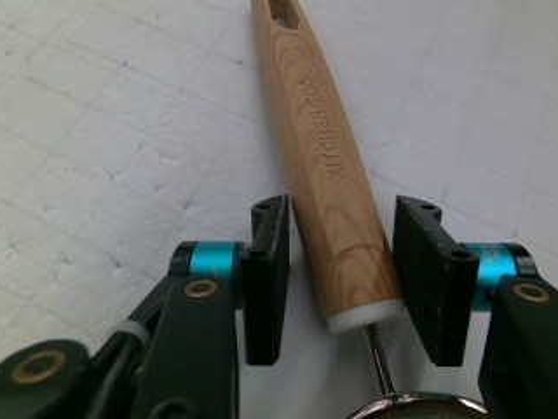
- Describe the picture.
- A robot gripper with black jaws is positioned around the wood-look handle of a kitchen tool lying on a white surface.
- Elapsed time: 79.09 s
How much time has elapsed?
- 79.09 seconds
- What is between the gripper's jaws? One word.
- Handle
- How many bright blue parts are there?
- There are two bright blue parts.
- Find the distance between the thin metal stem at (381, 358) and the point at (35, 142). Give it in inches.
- 4.9 inches
